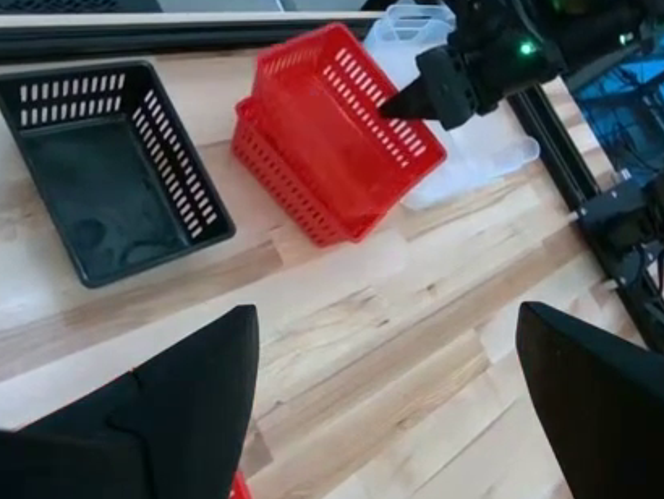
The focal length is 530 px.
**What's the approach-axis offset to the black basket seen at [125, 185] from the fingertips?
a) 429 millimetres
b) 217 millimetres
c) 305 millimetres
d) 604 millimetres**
c)

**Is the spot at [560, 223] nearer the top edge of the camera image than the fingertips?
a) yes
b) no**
a)

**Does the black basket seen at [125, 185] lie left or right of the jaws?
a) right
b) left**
b)

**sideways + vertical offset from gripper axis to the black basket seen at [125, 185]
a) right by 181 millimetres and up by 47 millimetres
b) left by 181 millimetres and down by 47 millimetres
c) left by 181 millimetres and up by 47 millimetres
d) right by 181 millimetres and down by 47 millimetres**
b)

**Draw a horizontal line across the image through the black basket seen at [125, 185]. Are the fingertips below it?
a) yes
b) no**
a)

